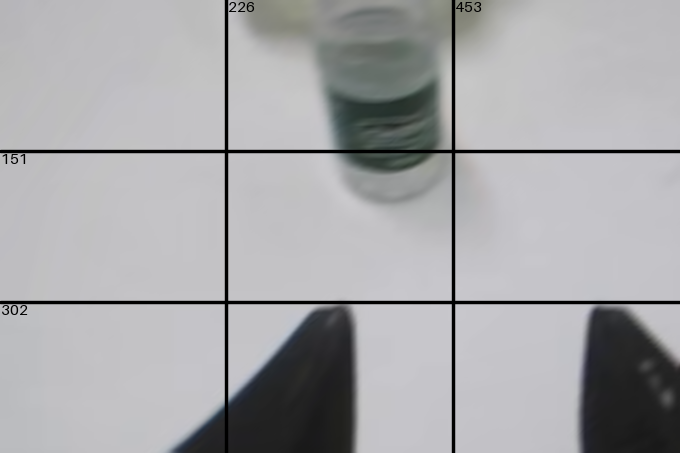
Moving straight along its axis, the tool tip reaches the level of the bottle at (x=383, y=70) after 26.6 centimeters.
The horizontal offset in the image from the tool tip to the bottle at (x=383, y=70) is 3.3 centimeters left.
